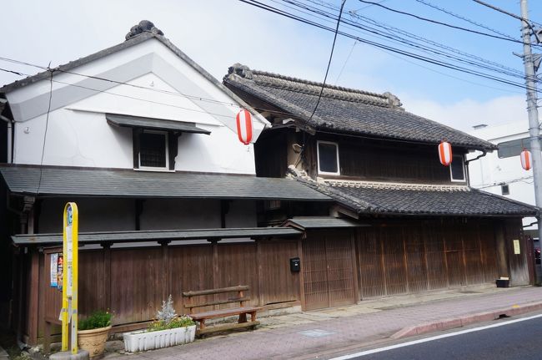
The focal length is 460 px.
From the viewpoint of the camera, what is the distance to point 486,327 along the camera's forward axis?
34.9 feet

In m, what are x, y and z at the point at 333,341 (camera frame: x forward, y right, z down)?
(9.62, 1.29, 3.33)

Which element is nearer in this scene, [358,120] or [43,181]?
[43,181]

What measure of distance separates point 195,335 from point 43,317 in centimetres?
311

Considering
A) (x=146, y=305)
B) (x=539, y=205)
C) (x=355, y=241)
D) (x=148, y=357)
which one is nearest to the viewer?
(x=148, y=357)

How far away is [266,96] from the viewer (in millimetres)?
17734

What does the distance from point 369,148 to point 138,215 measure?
949 cm

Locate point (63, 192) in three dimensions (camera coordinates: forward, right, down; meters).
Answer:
(10.58, -4.72, 0.28)

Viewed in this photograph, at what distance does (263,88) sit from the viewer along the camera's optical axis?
20188 millimetres

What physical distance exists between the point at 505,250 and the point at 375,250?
24.0 feet

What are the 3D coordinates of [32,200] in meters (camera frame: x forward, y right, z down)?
(10.14, -5.19, 0.44)

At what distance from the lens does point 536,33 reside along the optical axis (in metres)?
18.6

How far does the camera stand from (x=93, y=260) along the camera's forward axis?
1001 centimetres

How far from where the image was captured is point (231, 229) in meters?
12.2

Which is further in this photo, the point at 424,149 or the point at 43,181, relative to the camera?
the point at 424,149

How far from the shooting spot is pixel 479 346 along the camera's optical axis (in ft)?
28.0

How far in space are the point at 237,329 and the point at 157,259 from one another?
2.50m

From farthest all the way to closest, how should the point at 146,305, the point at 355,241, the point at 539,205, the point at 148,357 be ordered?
the point at 539,205 > the point at 355,241 > the point at 146,305 > the point at 148,357

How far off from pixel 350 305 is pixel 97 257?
804 cm

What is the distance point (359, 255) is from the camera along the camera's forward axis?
1523 centimetres

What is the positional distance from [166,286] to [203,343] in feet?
5.94

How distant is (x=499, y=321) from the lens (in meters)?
11.5

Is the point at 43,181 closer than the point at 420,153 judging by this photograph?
Yes
